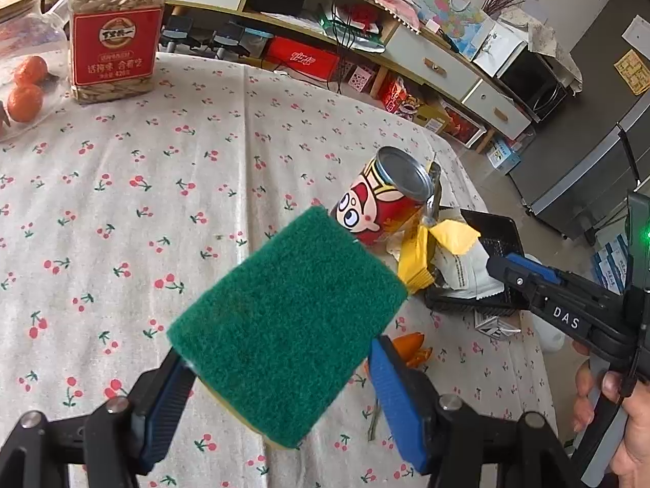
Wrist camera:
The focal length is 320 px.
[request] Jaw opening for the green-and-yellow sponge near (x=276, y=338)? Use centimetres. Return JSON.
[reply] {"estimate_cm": 5.4}
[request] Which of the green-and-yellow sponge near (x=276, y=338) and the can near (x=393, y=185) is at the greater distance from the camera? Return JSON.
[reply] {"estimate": "can"}
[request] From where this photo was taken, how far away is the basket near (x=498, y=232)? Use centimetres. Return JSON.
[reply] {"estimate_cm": 26.4}
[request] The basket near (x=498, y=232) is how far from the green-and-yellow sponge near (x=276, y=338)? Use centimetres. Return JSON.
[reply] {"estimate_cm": 28.0}
